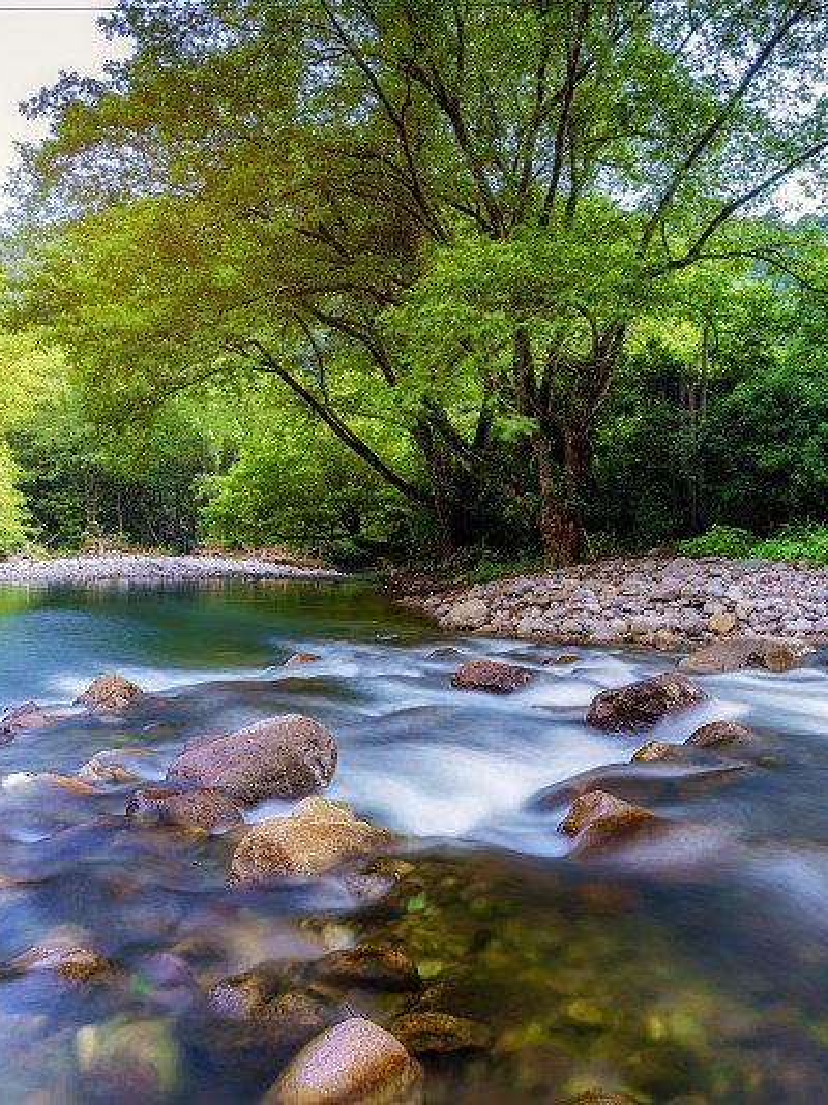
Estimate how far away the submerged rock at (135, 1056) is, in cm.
160.3
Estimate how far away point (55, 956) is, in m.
1.920
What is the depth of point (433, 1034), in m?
1.661
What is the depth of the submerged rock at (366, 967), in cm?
192.7
